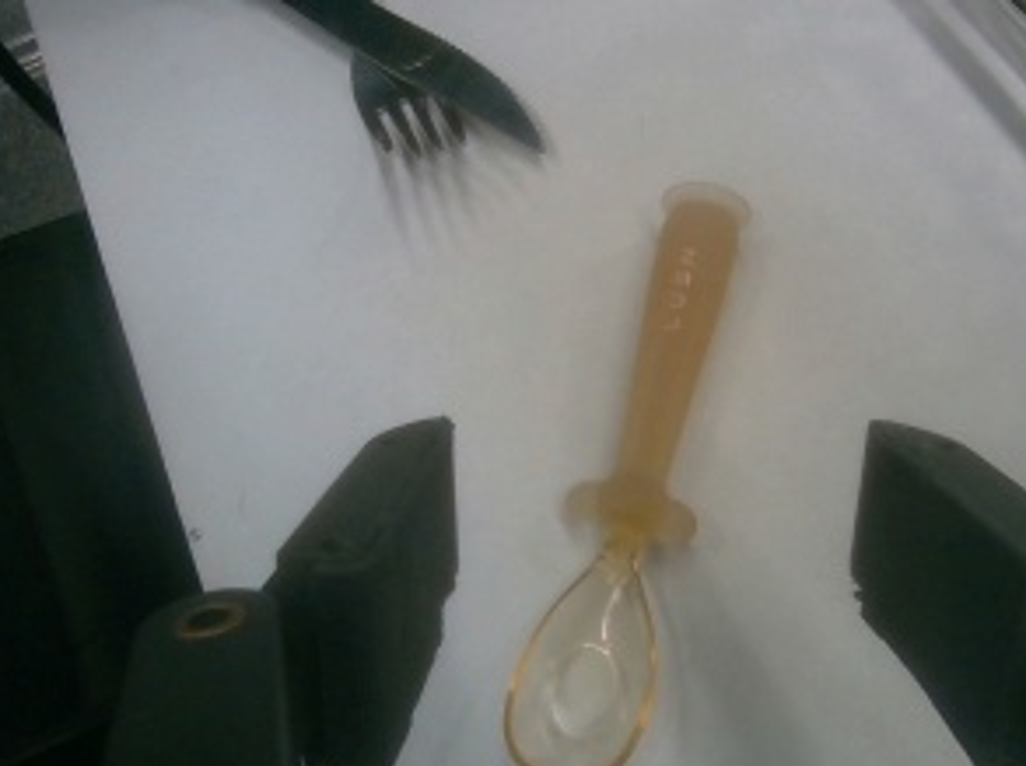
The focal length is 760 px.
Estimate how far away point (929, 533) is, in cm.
8.4
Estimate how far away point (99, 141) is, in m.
0.213
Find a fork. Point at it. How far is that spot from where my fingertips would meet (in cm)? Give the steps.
Where the fingertips would meet: at (647, 464), depth ≈ 11.2 cm
Fork: at (393, 106), depth ≈ 20.6 cm
Forward = object depth - fingertip depth = 20.6 - 11.2 = 9.4 cm
Right of the fingertips ≈ -6.1 cm
Down from the fingertips ≈ -9.2 cm
Distance = sqrt(forward^2 + right^2 + down^2) = sqrt(9.4^2 + (-6.1)^2 + (-9.2)^2) = 14.5 cm
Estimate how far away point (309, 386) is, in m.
0.183
